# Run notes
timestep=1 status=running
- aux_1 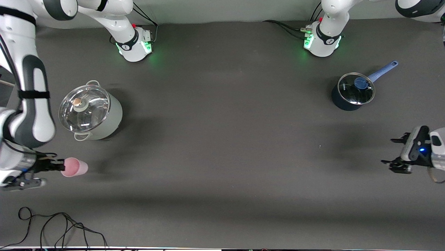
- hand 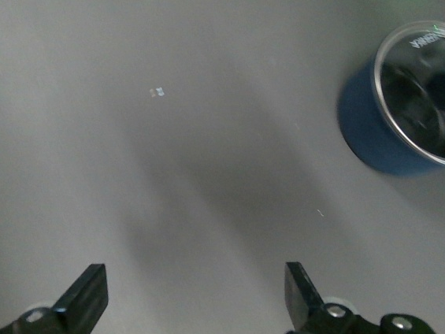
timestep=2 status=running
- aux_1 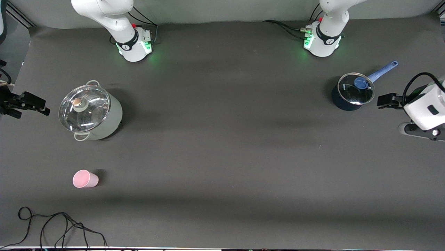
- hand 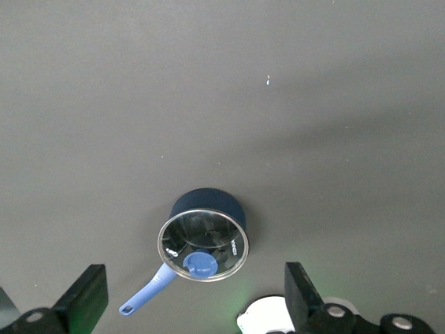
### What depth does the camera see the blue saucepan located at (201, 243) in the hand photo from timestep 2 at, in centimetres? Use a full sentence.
The distance between the lens and the blue saucepan located at (201, 243) in the hand photo from timestep 2 is 58.9 centimeters.

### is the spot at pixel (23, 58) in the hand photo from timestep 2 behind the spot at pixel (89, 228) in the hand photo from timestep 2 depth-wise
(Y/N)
N

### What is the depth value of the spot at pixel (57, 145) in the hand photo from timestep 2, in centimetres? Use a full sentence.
The distance between the lens and the spot at pixel (57, 145) in the hand photo from timestep 2 is 59.0 centimeters.

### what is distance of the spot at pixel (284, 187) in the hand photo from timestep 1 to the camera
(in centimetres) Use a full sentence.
The z-distance from the camera to the spot at pixel (284, 187) in the hand photo from timestep 1 is 36.6 centimeters.

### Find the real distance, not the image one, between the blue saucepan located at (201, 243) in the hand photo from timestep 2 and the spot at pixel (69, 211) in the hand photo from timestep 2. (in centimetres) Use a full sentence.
The distance of the blue saucepan located at (201, 243) in the hand photo from timestep 2 from the spot at pixel (69, 211) in the hand photo from timestep 2 is about 31.0 centimeters.

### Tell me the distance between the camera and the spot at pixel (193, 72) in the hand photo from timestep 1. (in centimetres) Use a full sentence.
From the lens, the spot at pixel (193, 72) in the hand photo from timestep 1 is about 37.9 centimeters away.

